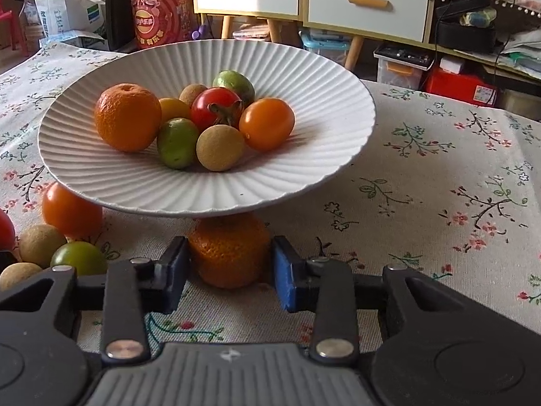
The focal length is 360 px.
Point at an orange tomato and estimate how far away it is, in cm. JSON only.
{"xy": [267, 123], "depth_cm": 20.2}
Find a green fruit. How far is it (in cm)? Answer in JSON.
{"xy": [177, 138], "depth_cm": 20.5}
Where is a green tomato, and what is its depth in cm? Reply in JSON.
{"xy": [230, 79], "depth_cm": 24.6}
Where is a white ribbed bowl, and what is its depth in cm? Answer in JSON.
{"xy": [333, 110], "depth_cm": 21.7}
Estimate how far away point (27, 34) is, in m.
1.597
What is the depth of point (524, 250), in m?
0.143
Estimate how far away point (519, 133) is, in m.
0.230
